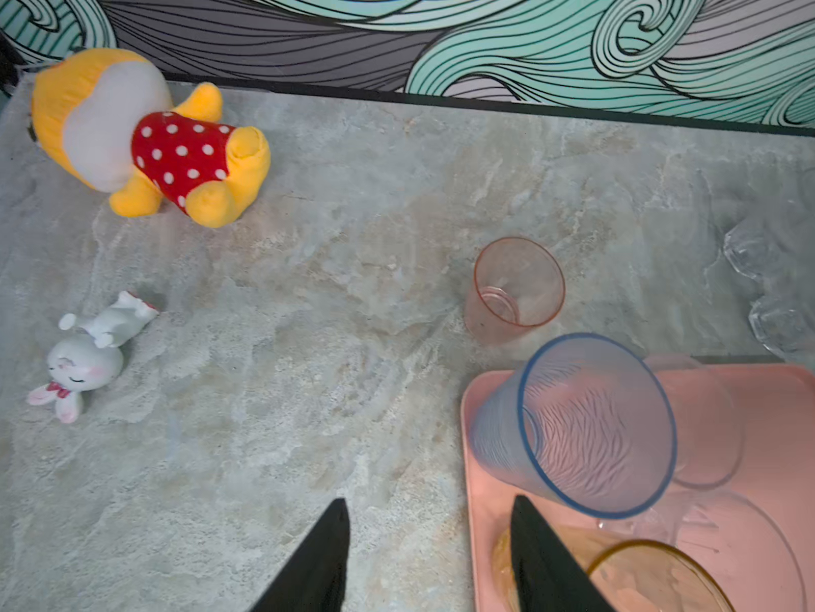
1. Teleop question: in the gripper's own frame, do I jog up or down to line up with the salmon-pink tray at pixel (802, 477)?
Down
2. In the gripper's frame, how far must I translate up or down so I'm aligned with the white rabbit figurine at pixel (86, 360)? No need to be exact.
Down 53 mm
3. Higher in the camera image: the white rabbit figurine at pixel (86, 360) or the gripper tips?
The white rabbit figurine at pixel (86, 360)
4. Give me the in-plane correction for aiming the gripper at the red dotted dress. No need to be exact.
Left 208 mm, then up 77 mm
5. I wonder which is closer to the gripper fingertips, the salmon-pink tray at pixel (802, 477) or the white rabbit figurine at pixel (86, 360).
The white rabbit figurine
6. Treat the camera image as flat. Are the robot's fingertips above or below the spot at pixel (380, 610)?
Above
